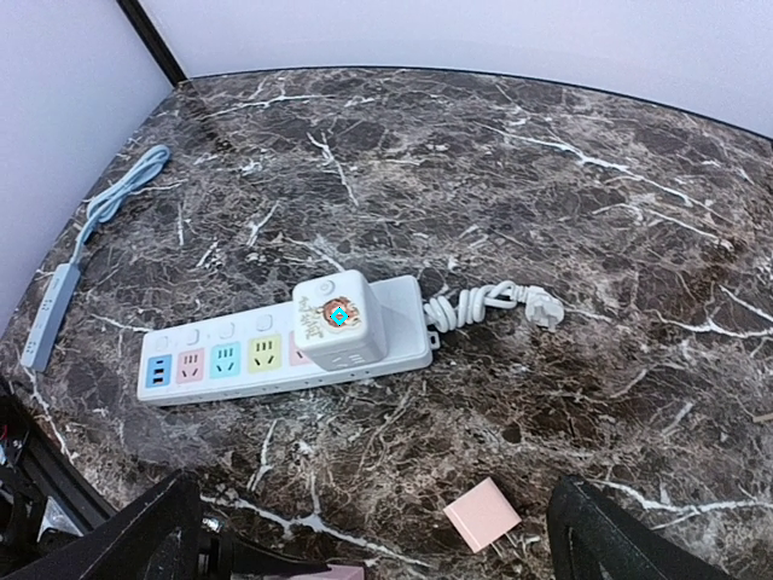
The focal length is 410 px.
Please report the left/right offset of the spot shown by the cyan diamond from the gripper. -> Left 2.6 centimetres.
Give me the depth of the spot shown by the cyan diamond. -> Approx. 29.0 centimetres.
